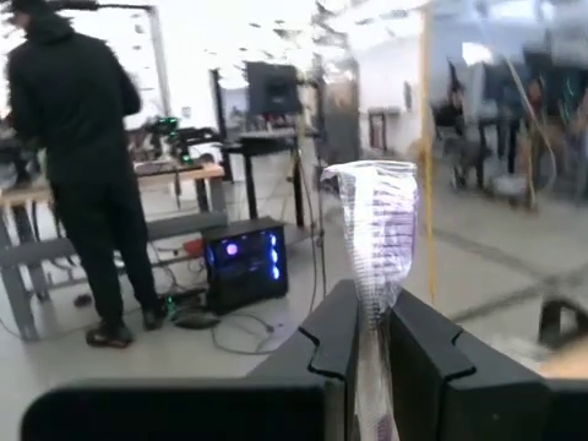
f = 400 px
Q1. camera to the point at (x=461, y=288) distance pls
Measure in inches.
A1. Its depth is about 99.9 inches.

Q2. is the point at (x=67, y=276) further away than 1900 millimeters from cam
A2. Yes.

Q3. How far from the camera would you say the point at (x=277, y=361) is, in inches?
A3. Estimated at 2.5 inches.

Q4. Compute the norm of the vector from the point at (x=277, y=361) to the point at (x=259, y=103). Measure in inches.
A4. Best guess: 122.0 inches.

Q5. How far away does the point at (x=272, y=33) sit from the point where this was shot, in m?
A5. Depth: 4.536 meters.

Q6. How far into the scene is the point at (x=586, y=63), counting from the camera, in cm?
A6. 412.7 centimeters.

